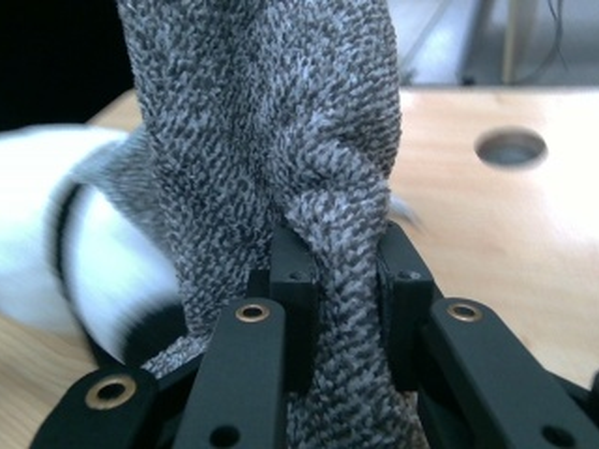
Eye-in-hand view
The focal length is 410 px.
[request] When you look at this photo, can you tell me which of the two, the point at (x=588, y=154) or the point at (x=324, y=275), is positioned farther away from the camera that took it?
[reply] That would be the point at (x=588, y=154).
[request] Not the pixel distance, the real one: how far is the point at (x=588, y=154) from the point at (x=296, y=103) (centimetres)?
[reply] Estimated: 29.3 centimeters.
[request] For the point at (x=296, y=103) and the point at (x=541, y=66), which is farther from the camera?
[reply] It would be the point at (x=541, y=66).
[request] Who's closer to the camera, the point at (x=583, y=118) or the point at (x=156, y=113)?
[reply] The point at (x=156, y=113) is nearer the lens.
[request] How far off is the point at (x=244, y=75) from whoever took this picture (centimetres)?
[reply] The depth is 9.5 centimeters.
